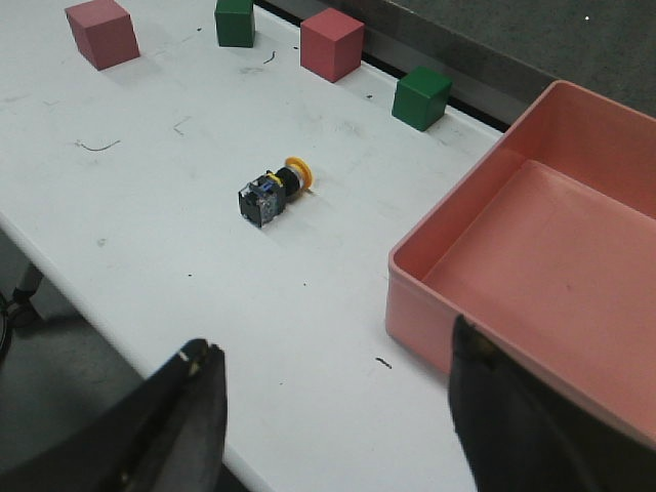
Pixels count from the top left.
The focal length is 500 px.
Q: Tell me the sideways offset of the pink bin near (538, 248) relative to the end effector. Tell me briefly.
A: Probably 0.207 meters right.
Q: Project the fingertip-to-pink bin vector onto the approach axis: how long is it? Tell me briefly.
A: Looks like 0.372 meters.
